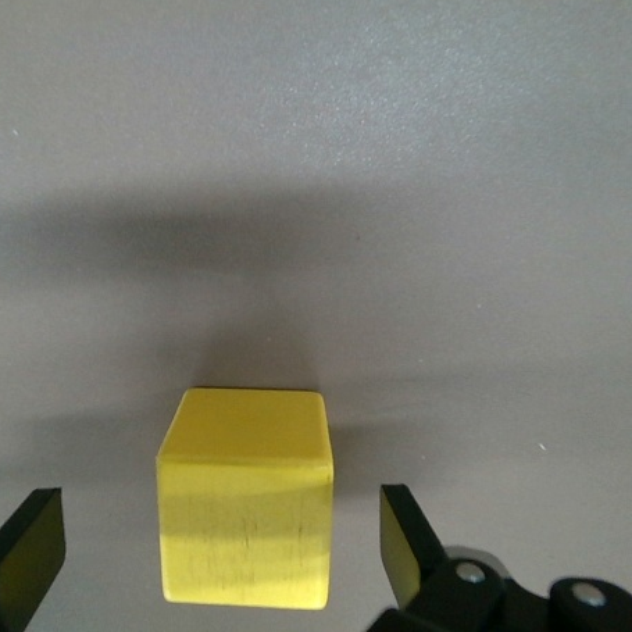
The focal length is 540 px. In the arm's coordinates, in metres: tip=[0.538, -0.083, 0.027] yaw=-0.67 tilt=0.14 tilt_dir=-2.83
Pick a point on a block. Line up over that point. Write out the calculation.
Block: at (247, 514)
Where the gripper would land: (222, 496)
Offset right in the image ≈ 0.010 m
Offset up in the image ≈ 0.002 m
Image right, in the arm's axes = (cos(yaw), sin(yaw)) = (cos(-0.67), sin(-0.67)) = (0.784, -0.621)
Image up, in the arm's axes = (-sin(yaw), cos(yaw)) = (0.621, 0.784)
Move = offset right × image right + offset up × image up = 0.010 × (0.784, -0.621) + 0.002 × (0.621, 0.784) = (0.009, -0.005) m
New position = tip + move = (0.538, -0.083) + (0.009, -0.005) = (0.547, -0.088) m
Length of the move = √(0.009² + (-0.005)²) = 0.010 m
Lined up before the move (within 0.02 m)? 0.010 < 0.02, so yes
